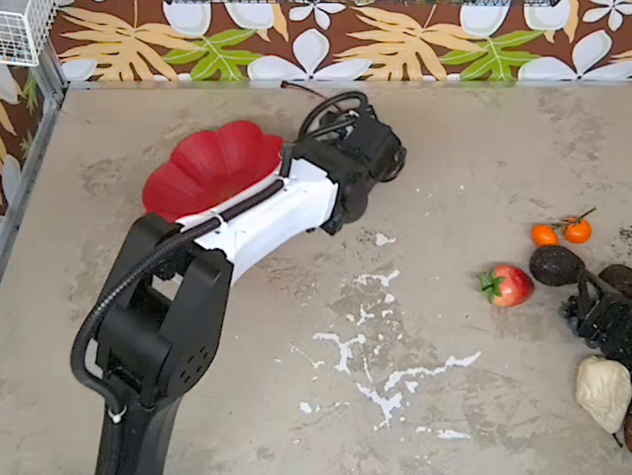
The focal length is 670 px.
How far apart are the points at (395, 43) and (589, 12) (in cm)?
33.0
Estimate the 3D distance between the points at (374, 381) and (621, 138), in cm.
61.4
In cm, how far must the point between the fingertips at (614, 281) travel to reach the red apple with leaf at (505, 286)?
16.4
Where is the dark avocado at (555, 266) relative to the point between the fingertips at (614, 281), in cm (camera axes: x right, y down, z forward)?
-2.7, 0.4, 13.9
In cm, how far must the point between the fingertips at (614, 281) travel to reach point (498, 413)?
23.0
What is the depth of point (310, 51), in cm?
121.2
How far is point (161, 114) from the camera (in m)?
1.191
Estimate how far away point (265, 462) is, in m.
0.831
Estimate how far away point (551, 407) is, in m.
0.872
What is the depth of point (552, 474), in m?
0.824
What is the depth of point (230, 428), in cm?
86.2
